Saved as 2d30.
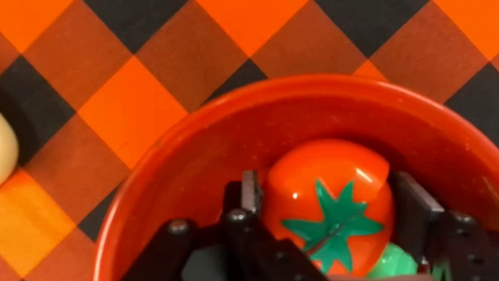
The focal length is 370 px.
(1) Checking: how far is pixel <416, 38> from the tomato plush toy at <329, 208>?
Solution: About 9 centimeters
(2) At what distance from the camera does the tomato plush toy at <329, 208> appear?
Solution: About 14 centimeters
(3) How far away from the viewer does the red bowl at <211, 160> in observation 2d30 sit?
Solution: About 15 centimeters
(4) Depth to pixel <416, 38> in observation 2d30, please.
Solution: About 18 centimeters
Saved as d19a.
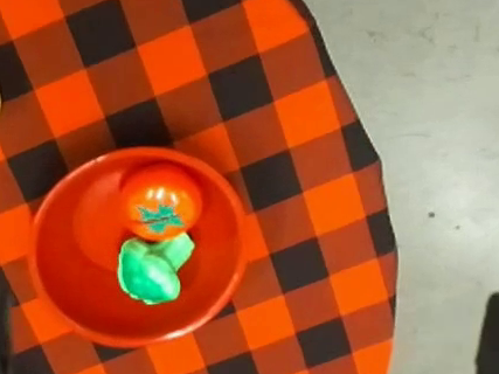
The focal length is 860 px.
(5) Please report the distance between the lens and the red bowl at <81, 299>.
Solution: About 64 centimeters
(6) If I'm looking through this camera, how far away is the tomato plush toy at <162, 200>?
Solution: About 63 centimeters
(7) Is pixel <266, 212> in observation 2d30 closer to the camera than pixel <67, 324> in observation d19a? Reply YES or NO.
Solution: YES
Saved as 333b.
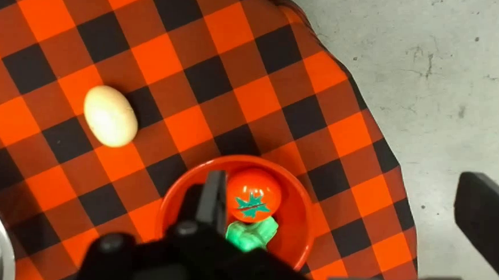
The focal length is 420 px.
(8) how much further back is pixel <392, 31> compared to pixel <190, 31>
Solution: About 73 centimeters
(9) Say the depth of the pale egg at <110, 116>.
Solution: About 41 centimeters
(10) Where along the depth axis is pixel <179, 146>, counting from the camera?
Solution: About 46 centimeters
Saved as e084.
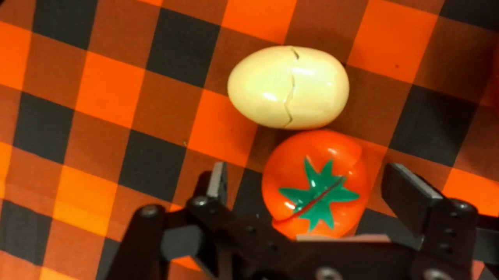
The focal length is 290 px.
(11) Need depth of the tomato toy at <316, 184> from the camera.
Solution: About 14 centimeters
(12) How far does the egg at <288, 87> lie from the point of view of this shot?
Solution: About 14 centimeters
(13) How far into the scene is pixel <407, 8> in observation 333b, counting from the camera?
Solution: About 115 centimeters
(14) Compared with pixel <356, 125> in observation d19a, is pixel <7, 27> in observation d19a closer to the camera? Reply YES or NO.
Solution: YES
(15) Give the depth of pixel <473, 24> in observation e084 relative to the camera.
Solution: About 16 centimeters
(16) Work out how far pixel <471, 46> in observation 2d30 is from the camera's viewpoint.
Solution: About 17 centimeters
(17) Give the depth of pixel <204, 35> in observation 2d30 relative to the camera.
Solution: About 18 centimeters
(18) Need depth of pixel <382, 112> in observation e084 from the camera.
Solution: About 17 centimeters
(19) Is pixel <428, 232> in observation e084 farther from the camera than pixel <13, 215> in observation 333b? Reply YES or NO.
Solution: NO
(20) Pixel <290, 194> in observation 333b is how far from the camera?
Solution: About 45 centimeters
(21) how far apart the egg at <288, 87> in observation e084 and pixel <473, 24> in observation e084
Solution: About 12 centimeters
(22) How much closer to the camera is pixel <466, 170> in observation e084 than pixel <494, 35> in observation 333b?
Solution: 102 centimeters
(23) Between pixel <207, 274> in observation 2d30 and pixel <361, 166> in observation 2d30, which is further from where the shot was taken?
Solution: Pixel <361, 166> in observation 2d30
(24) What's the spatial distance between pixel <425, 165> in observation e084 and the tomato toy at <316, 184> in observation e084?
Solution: About 8 centimeters
